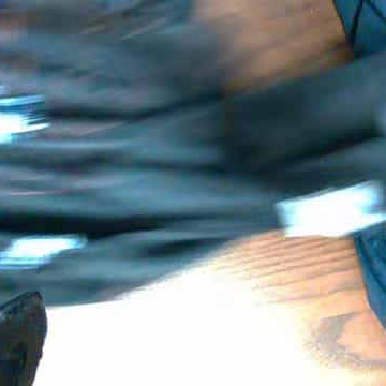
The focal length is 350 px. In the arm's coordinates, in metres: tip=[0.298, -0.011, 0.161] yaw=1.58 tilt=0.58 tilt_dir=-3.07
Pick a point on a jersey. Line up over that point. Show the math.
Jersey: at (88, 184)
Going straight down, the gripper lands at: (223, 270)
Error right in the picture ~ -0.105 m
Error up in the picture ~ 0.066 m
Picture right, in the arm's axes = (cos(yaw), sin(yaw)) = (cos(1.58), sin(1.58)) = (-0.009, 1.000)
Picture up, in the arm's axes = (-sin(yaw), cos(yaw)) = (-1.000, -0.009)
Move = error right * picture right + error up * picture up = -0.105 * (-0.009, 1.000) + 0.066 * (-1.000, -0.009) = (-0.065, -0.106) m
New position = tip + move = (0.298, -0.011) + (-0.065, -0.106) = (0.233, -0.117) m
Length of the move = sqrt((-0.065)**2 + (-0.106)**2) = 0.124 m
Already lined up (within 0.02 m)? 0.124 >= 0.02, so no
